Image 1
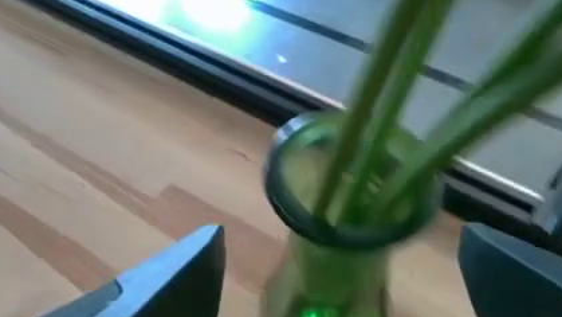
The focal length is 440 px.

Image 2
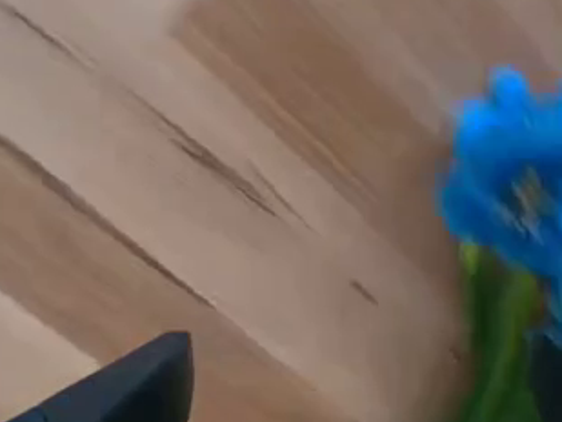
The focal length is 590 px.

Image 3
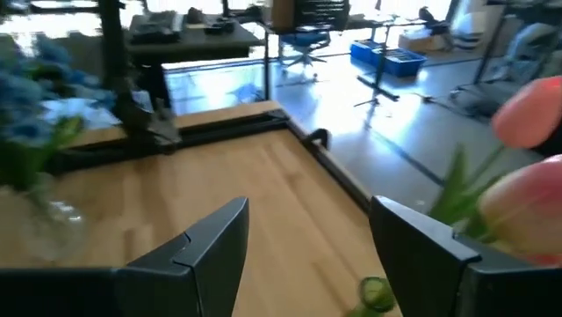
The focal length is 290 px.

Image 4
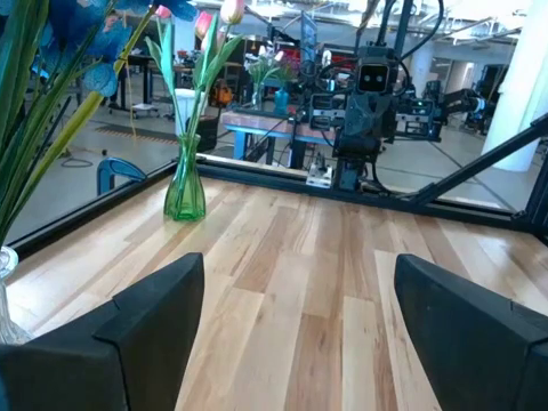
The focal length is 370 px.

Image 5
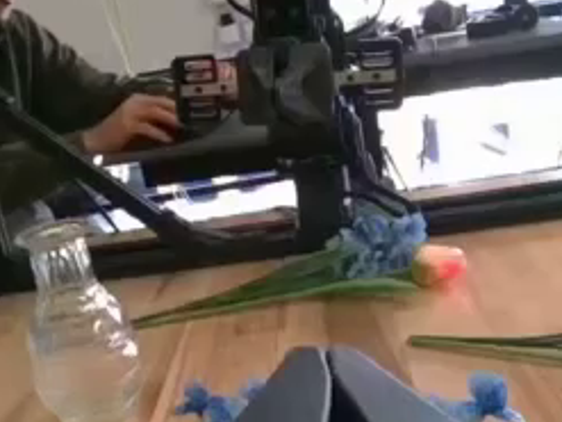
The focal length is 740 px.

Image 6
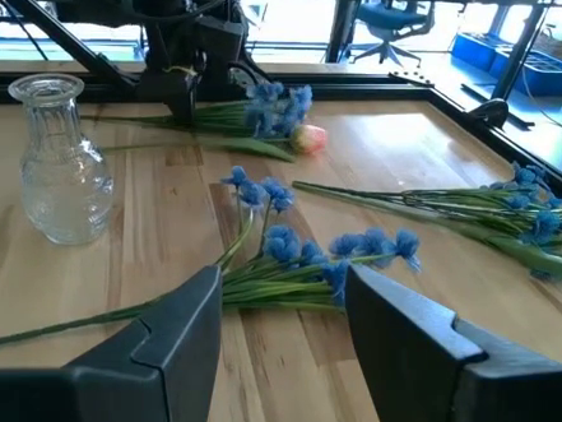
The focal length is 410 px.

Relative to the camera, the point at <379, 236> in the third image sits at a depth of 9.6cm.
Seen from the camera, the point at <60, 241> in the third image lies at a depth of 44.3cm.
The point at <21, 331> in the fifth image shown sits 67.5cm from the camera.
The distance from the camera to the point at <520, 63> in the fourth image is 360.2cm.
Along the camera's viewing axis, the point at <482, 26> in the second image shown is 16.6cm out.
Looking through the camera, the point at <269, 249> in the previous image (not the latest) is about 77.2cm away.
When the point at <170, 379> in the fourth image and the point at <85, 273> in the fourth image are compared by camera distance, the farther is the point at <85, 273> in the fourth image.
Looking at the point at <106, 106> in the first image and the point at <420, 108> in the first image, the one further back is the point at <420, 108> in the first image.
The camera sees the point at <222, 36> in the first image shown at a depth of 194.5cm.
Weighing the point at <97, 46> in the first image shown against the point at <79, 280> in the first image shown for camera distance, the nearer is the point at <79, 280> in the first image shown.
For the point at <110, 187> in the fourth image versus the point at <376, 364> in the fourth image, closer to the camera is the point at <376, 364> in the fourth image.
